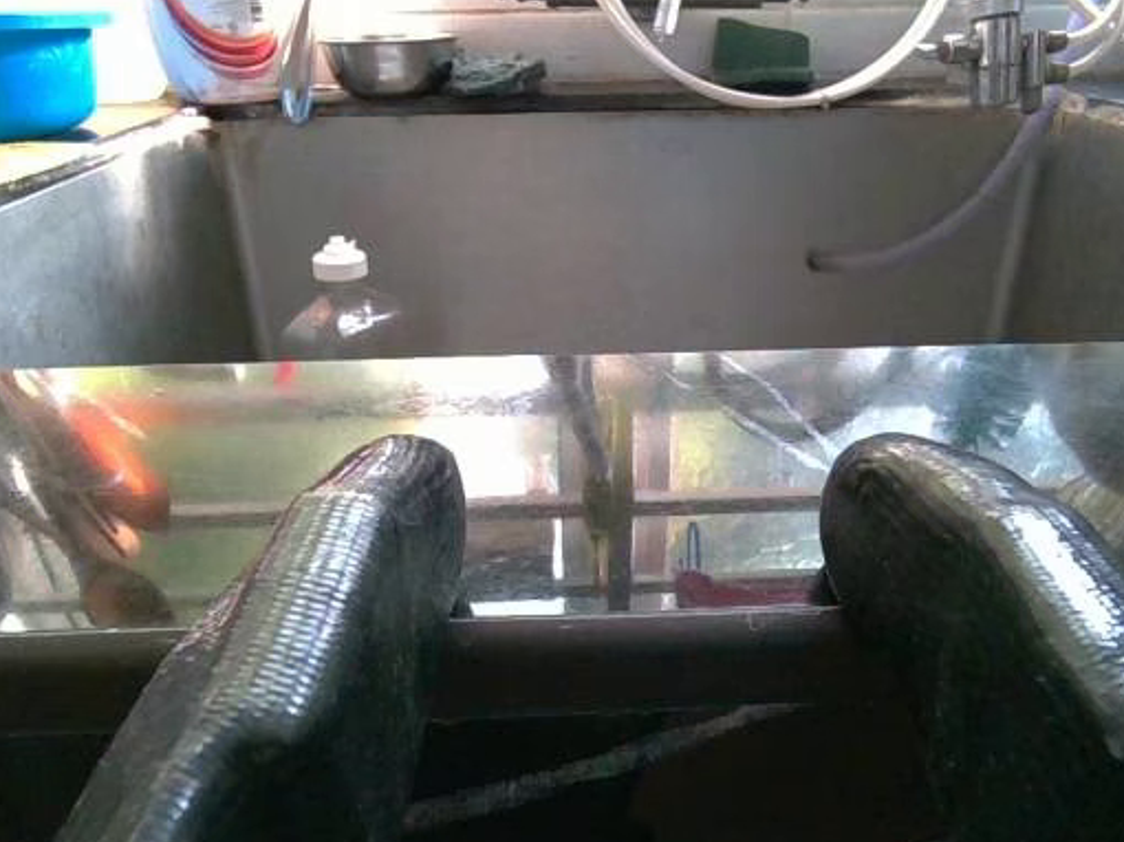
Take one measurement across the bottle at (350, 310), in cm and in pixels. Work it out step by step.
Physical span ≈ 4.6 cm
Edges: (316, 297), (392, 327)
Span in the image = sqrt((392 - 316)^2 + (327 - 297)^2) = 82 px
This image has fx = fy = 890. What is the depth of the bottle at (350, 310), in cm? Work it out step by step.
Distance = focal length * physical span / span in the image = 890 * 4.6 / 82 = 49.9 cm
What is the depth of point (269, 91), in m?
0.539
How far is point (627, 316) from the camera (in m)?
0.612
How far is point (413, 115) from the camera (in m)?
0.546
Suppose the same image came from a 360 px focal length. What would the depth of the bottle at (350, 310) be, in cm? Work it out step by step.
Distance = focal length * physical span / span in the image = 360 * 4.6 / 82 = 20.2 cm
